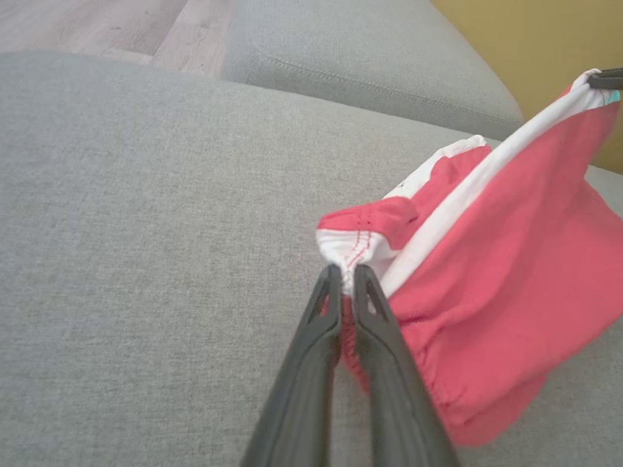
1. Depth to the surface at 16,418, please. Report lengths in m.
The surface at 16,418 sits about 0.122 meters away.
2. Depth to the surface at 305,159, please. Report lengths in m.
The surface at 305,159 sits about 0.253 meters away.
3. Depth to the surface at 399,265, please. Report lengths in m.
The surface at 399,265 sits about 0.119 meters away.
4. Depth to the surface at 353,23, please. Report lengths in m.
The surface at 353,23 sits about 0.548 meters away.
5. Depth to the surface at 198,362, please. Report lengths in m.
The surface at 198,362 sits about 0.144 meters away.
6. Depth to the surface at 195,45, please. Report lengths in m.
The surface at 195,45 sits about 1.132 meters away.
